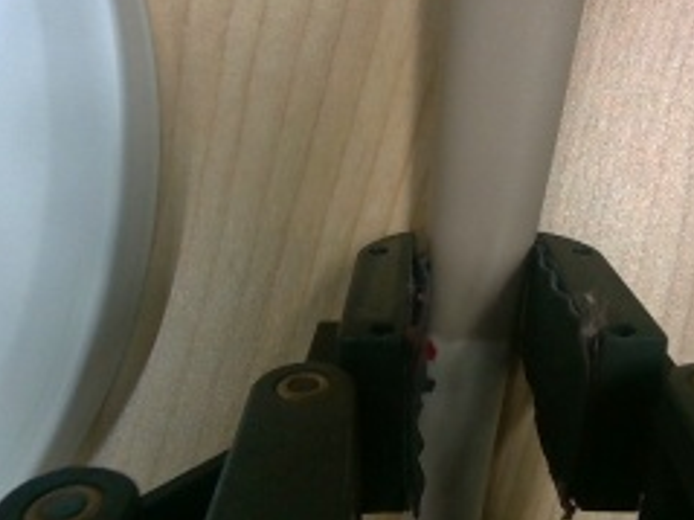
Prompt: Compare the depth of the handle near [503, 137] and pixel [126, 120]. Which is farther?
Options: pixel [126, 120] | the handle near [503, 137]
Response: pixel [126, 120]

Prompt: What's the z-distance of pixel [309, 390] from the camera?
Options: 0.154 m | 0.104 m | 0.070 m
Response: 0.070 m

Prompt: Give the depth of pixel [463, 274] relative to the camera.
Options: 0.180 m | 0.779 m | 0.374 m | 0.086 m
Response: 0.086 m

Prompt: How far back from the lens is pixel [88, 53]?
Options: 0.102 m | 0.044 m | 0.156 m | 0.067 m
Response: 0.102 m

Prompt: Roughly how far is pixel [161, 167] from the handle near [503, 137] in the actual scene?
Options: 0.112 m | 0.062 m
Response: 0.062 m

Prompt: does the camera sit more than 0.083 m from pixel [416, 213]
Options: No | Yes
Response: Yes

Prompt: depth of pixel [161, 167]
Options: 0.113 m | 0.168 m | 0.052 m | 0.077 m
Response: 0.113 m

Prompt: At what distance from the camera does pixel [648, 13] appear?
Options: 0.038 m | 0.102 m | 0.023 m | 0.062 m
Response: 0.102 m

